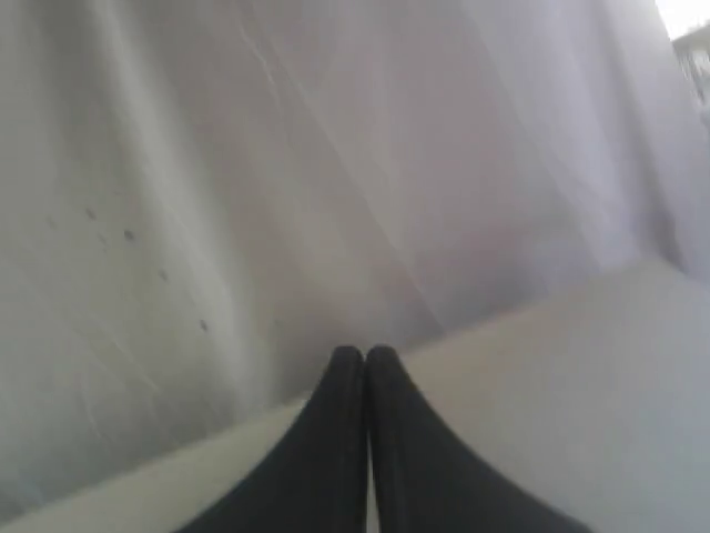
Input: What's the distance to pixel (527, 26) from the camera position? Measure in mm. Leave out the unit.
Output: 692
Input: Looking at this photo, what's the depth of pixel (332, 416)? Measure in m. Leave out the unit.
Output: 0.087
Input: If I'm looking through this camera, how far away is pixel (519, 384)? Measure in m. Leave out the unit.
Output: 0.619
